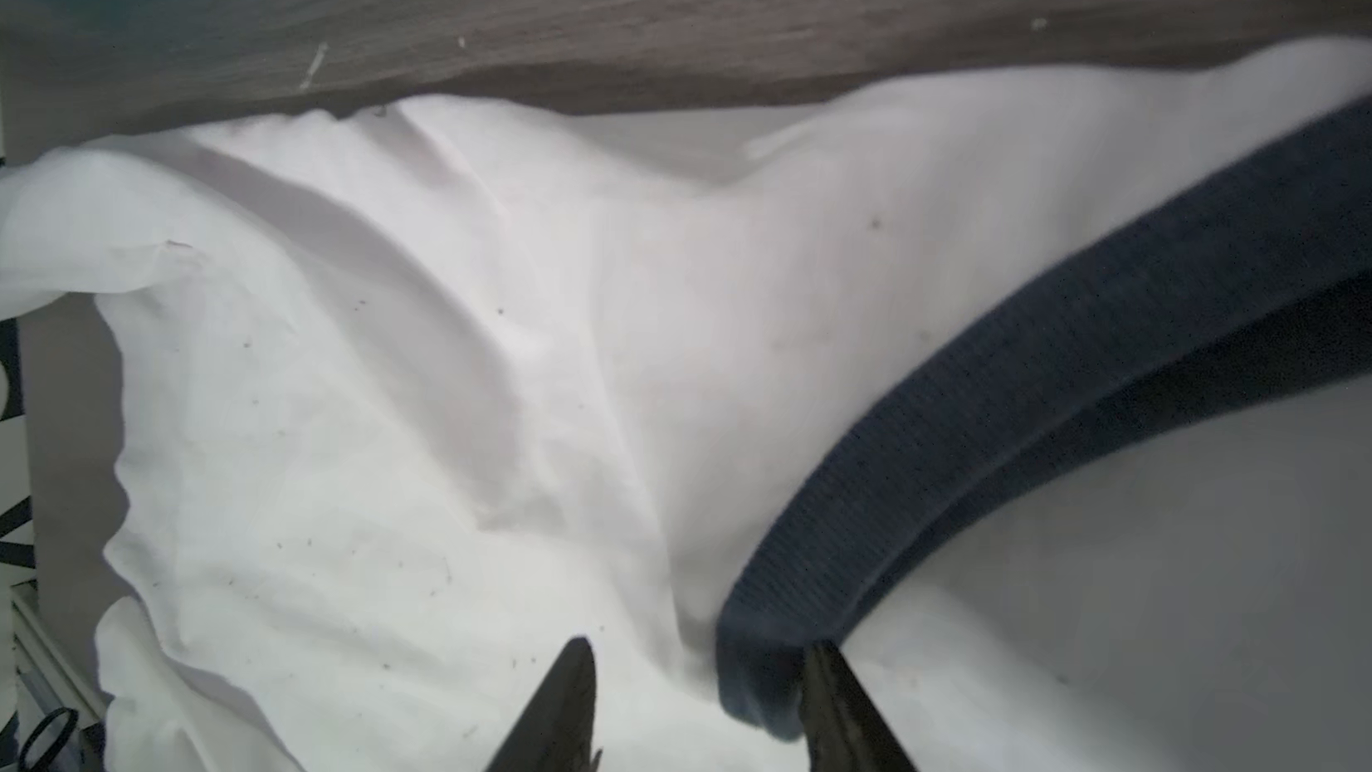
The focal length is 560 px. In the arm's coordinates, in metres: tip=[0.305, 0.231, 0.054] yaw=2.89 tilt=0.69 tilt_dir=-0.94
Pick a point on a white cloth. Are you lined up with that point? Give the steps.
White cloth: pixel (507, 345)
Spot straight below the gripper: (755, 609)
Offset right in the image ≈ -0.075 m
Offset up in the image ≈ 0.047 m
Image right, in the arm's axes = (cos(yaw), sin(yaw)) = (cos(2.89), sin(2.89)) = (-0.969, 0.249)
Image up, in the arm's axes = (-sin(yaw), cos(yaw)) = (-0.249, -0.969)
Move = offset right × image right + offset up × image up = -0.075 × (-0.969, 0.249) + 0.047 × (-0.249, -0.969) = (0.061, -0.064) m
New position = tip + move = (0.305, 0.231) + (0.061, -0.064) = (0.366, 0.167) m
Distance to move = √(0.061² + (-0.064)²) = 0.088 m
Lined up (within 0.02 m)? 0.088 ≥ 0.02, so no
